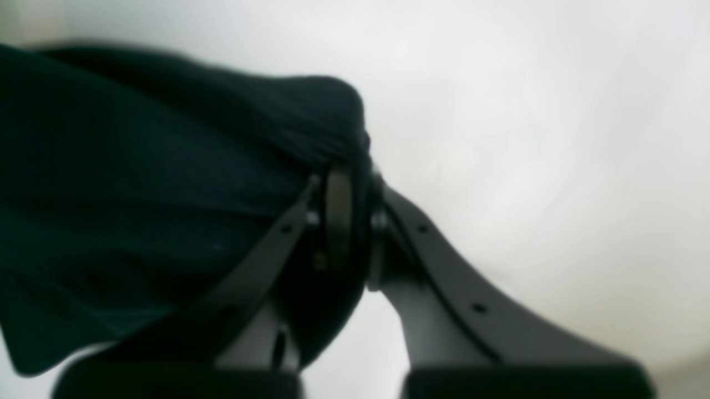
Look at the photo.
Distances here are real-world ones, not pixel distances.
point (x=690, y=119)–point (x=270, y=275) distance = 49.4 cm.
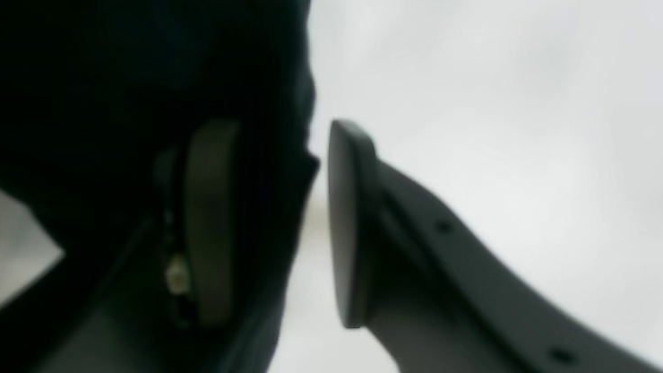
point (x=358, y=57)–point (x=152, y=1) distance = 6.5 cm.
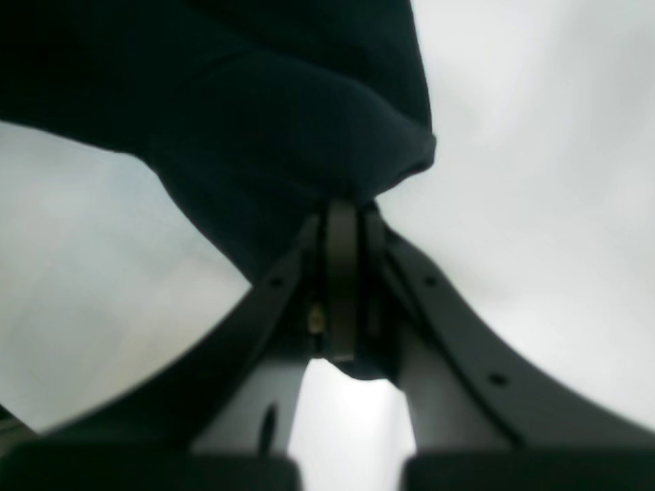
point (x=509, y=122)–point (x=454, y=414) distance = 19.4 cm.
